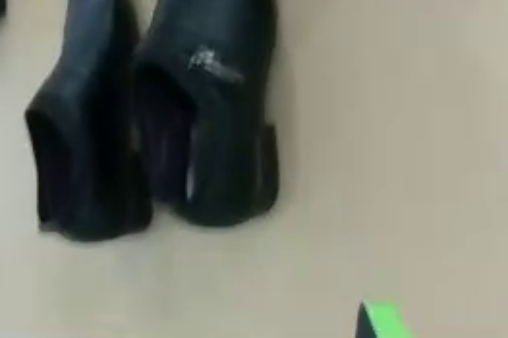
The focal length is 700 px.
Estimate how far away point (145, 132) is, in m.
0.51
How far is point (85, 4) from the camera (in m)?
0.63
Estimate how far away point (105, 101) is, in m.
0.60
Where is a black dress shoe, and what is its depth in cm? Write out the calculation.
Position in the image: (205, 51)
Opposite edges: (135, 61), (270, 60)
Span in the image = sqrt((270 - 135)**2 + (61 - 60)**2) = 135 px
Real span ~ 10.1 cm
Depth = focal length * real span / span in the image = 700 * 10.1 / 135 = 52.4 cm
